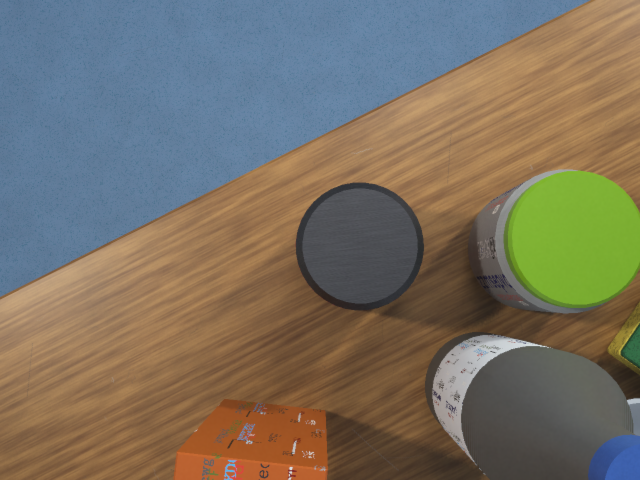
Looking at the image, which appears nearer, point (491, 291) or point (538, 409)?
point (538, 409)

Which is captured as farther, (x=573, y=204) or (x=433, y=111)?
(x=433, y=111)

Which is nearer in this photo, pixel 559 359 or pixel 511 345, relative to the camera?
pixel 559 359

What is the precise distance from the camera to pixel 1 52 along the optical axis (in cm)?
145.6

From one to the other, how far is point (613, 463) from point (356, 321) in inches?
12.29

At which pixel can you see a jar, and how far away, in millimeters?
(557, 243), 471 millimeters

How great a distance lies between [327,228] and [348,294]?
40 mm

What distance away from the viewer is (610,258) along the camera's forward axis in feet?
1.544

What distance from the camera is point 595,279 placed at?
470mm

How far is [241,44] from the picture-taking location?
4.780ft

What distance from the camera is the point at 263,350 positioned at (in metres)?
0.584

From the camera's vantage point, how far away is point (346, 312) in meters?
0.585

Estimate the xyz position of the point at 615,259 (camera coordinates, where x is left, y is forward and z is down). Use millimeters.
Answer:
(-166, 471, 11)

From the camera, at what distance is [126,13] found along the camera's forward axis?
1.461 metres

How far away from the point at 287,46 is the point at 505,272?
1.044 metres

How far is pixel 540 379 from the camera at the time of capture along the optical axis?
0.377m

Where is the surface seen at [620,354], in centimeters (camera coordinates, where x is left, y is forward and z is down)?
(-20.1, 55.9, 7.6)

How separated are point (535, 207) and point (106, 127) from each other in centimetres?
110.7
